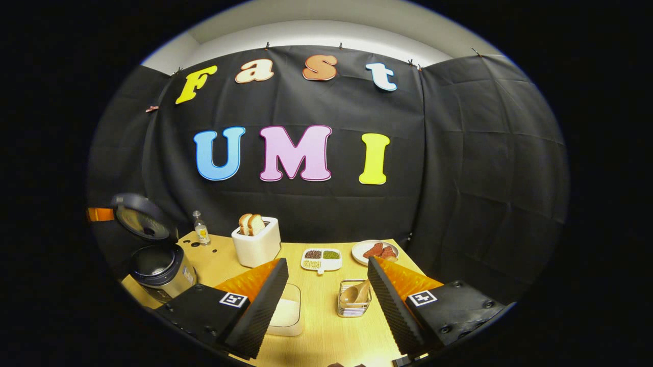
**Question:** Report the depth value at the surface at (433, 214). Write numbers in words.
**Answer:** eight hundred fifty-nine millimetres

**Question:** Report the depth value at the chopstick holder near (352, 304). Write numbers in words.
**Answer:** two hundred eighty-five millimetres

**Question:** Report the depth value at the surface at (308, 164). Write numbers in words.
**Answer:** eight hundred eleven millimetres

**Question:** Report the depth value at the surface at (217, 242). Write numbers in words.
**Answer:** six hundred sixty-two millimetres

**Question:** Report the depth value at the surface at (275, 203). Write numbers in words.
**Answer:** eight hundred nine millimetres

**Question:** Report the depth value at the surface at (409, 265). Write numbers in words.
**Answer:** five hundred fourteen millimetres

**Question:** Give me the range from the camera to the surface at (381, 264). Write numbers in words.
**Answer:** one hundred nineteen millimetres

